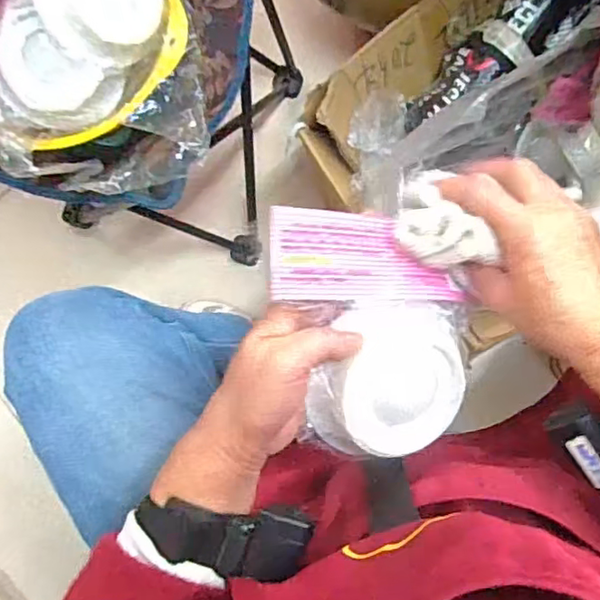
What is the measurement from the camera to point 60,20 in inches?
21.52

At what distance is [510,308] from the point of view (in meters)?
0.340

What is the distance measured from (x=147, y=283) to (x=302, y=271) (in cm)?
68.3

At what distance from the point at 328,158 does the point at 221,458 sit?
1.398 feet

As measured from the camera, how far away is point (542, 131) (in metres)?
0.704

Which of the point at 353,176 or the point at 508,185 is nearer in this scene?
the point at 508,185

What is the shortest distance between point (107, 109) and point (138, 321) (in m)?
0.241

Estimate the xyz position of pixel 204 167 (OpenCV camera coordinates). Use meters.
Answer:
(-0.133, -0.188, 0.897)

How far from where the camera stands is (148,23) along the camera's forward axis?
1.891 ft

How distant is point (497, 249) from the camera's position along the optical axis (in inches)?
13.22

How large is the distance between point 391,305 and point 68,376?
24.0cm

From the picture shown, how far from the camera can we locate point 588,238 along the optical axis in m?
0.328

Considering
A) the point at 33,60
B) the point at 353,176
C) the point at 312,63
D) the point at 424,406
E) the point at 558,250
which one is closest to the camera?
the point at 558,250

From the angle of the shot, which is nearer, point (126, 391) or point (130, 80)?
point (126, 391)

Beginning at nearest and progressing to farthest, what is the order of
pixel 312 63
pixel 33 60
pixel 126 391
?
pixel 126 391
pixel 33 60
pixel 312 63

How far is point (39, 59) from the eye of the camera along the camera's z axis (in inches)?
22.83

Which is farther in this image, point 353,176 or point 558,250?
point 353,176

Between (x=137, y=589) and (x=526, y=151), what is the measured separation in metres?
0.636

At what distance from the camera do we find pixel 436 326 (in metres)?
0.373

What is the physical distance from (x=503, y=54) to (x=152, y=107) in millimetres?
364

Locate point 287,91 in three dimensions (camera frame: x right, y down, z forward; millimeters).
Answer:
(-14, -321, 955)

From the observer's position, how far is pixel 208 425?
343 mm

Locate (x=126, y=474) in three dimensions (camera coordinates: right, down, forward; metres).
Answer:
(-0.120, 0.124, 0.424)
